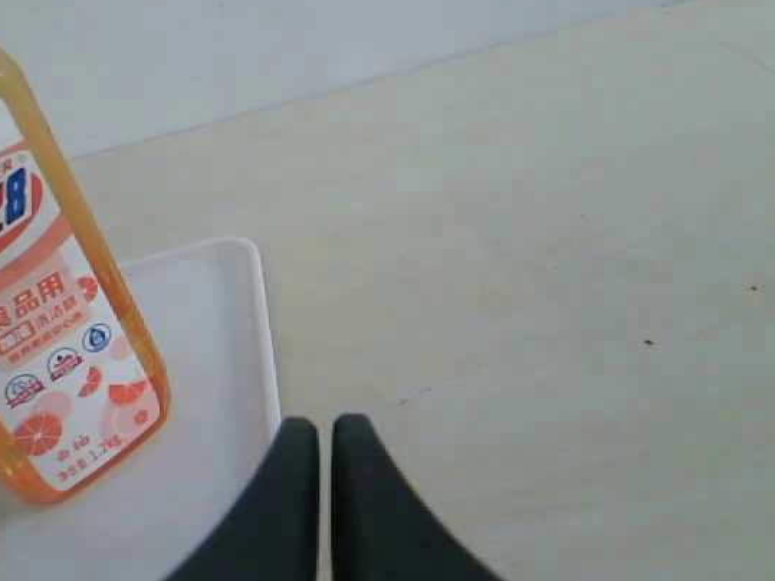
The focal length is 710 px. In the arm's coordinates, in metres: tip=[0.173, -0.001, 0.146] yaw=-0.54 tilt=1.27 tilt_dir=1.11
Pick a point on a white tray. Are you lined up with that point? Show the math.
White tray: pixel (206, 337)
Where the gripper would land, going straight down: below the image
Gap right in the image ≈ -0.111 m
Gap up in the image ≈ 0.237 m
Image right, in the arm's axes = (cos(yaw), sin(yaw)) = (cos(-0.54), sin(-0.54)) = (0.858, -0.514)
Image up, in the arm's axes = (-sin(yaw), cos(yaw)) = (0.514, 0.858)
Move = gap right × image right + gap up × image up = -0.111 × (0.858, -0.514) + 0.237 × (0.514, 0.858) = (0.027, 0.260) m
Goal = tip + move = (0.173, -0.001) + (0.027, 0.260) = (0.200, 0.259) m
Length of the move = √(0.027² + 0.260²) = 0.261 m
Lined up (within 0.02 m)? 0.261 ≥ 0.02, so no
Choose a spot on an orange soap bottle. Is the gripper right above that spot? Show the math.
Orange soap bottle: pixel (6, 278)
Where the gripper would land, going straight down: below the image
Gap right in the image ≈ -0.142 m
Gap up in the image ≈ 0.151 m
Image right, in the arm's axes = (cos(yaw), sin(yaw)) = (cos(-0.54), sin(-0.54)) = (0.858, -0.514)
Image up, in the arm's axes = (-sin(yaw), cos(yaw)) = (0.514, 0.858)
Move = gap right × image right + gap up × image up = -0.142 × (0.858, -0.514) + 0.151 × (0.514, 0.858) = (-0.044, 0.203) m
Goal = tip + move = (0.173, -0.001) + (-0.044, 0.203) = (0.129, 0.202) m
Length of the move = √((-0.044)² + 0.203²) = 0.208 m
Lined up (within 0.02 m)? 0.208 ≥ 0.02, so no
